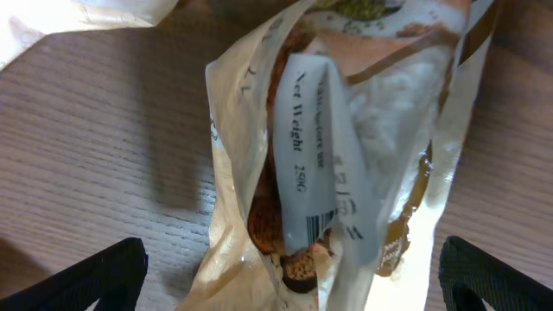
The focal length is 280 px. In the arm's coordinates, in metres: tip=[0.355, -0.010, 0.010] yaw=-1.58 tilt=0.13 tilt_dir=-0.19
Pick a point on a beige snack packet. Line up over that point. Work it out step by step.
Beige snack packet: at (383, 60)
Where the gripper would land: (275, 220)
Gap right in the image ≈ 0.018 m
Gap up in the image ≈ 0.062 m
Image right, in the arm's axes = (cos(yaw), sin(yaw)) = (cos(-1.58), sin(-1.58)) = (-0.009, -1.000)
Image up, in the arm's axes = (-sin(yaw), cos(yaw)) = (1.000, -0.009)
Move = gap right * image right + gap up * image up = 0.018 * (-0.009, -1.000) + 0.062 * (1.000, -0.009) = (0.062, -0.019) m
New position = tip + move = (0.355, -0.010) + (0.062, -0.019) = (0.417, -0.029) m
Length of the move = sqrt(0.062^2 + (-0.019)^2) = 0.065 m
Lined up before the move (within 0.02 m)? 0.065 >= 0.02, so no
